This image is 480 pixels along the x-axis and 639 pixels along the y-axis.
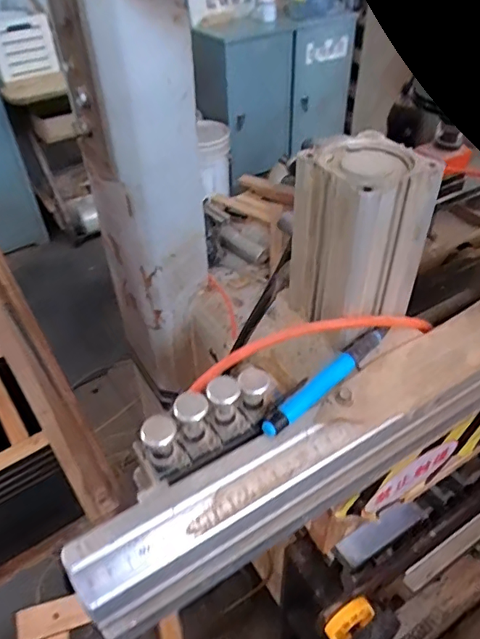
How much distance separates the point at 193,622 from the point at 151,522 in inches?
50.47

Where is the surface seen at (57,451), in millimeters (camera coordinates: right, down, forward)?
(-268, 195, 737)

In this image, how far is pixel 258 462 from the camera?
0.951 feet

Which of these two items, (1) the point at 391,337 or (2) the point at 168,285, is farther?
(2) the point at 168,285

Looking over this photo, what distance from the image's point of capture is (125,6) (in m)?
0.60

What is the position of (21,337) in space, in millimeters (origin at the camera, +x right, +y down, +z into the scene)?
(-264, 22, 605)

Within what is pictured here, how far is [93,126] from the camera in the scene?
0.79 m

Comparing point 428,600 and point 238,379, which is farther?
point 428,600

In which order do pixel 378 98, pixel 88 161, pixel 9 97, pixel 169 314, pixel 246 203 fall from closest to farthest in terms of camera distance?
1. pixel 88 161
2. pixel 169 314
3. pixel 246 203
4. pixel 378 98
5. pixel 9 97

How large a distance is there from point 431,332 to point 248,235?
2.586ft

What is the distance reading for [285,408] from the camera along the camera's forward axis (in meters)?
0.30

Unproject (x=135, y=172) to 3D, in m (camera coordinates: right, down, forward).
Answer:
(-0.155, -0.219, 0.745)

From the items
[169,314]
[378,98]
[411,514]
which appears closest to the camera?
[411,514]

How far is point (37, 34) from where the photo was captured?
2.25 meters

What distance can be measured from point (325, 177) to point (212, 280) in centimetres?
70.4

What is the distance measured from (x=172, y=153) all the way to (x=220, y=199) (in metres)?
0.48

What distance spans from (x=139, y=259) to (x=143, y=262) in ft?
0.03

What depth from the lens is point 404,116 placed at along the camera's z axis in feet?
3.57

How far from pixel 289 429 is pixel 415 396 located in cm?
8.7

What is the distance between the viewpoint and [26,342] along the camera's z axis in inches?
24.14

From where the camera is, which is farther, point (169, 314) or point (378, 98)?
point (378, 98)

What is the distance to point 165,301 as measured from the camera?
96.9cm

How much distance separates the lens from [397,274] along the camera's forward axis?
1.099ft
